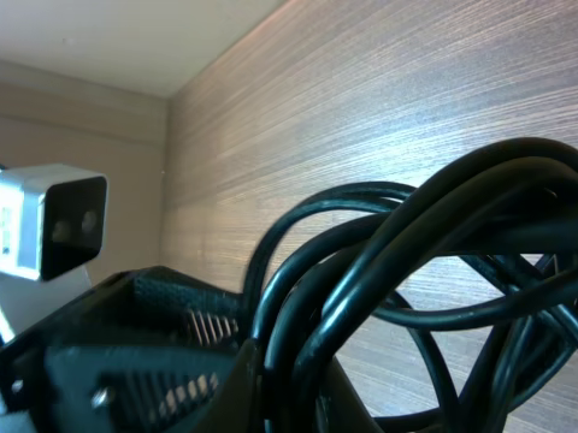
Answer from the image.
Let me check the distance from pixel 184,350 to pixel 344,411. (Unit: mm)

101 mm

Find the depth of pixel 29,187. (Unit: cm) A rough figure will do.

15 cm

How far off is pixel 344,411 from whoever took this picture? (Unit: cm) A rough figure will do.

6 cm

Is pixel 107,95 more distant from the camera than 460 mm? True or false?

True

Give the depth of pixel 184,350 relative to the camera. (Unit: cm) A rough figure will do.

15 cm

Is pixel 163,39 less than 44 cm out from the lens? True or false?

False

